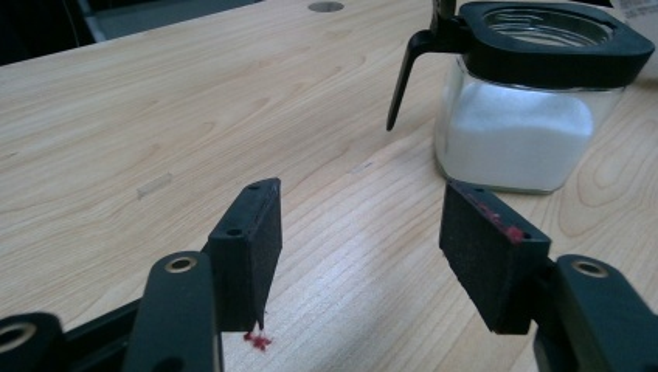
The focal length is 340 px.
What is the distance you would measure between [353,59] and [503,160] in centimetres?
20.1

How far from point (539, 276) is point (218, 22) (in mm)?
448

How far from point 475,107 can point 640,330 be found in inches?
5.33

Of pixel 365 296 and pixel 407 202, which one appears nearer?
pixel 365 296

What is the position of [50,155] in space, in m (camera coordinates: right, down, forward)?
(-0.188, -0.021, 0.225)

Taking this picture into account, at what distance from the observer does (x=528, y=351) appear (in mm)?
130

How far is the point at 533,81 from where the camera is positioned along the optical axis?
14.5 cm

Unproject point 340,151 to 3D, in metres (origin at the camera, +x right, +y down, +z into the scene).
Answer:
(0.007, -0.023, 0.224)

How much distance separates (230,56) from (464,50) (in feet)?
0.83

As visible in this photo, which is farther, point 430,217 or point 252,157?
point 252,157

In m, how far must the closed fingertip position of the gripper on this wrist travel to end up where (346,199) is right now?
0.08

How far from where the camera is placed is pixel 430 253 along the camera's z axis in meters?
0.16

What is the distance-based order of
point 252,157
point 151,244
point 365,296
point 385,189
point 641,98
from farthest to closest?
point 641,98
point 252,157
point 385,189
point 151,244
point 365,296

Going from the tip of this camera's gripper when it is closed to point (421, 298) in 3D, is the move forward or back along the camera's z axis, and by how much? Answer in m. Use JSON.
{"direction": "forward", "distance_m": 0.034}

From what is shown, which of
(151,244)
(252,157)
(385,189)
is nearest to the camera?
(151,244)

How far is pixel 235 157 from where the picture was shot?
22.1 centimetres

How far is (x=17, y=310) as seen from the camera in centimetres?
14.6

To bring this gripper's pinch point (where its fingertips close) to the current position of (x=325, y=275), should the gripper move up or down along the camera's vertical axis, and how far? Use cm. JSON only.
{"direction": "down", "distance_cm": 3.4}

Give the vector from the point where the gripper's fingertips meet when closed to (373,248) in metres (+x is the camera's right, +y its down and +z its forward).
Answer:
(0.012, 0.023, 0.053)

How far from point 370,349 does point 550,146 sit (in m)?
0.13

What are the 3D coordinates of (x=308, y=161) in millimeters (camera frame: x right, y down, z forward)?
(-14, -16, 216)

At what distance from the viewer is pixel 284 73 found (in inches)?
12.18

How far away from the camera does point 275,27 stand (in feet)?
1.31

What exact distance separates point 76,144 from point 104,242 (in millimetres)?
104

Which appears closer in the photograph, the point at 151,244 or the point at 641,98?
the point at 151,244

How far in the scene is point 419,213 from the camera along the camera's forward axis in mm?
183

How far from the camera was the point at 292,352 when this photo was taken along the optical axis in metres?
0.13
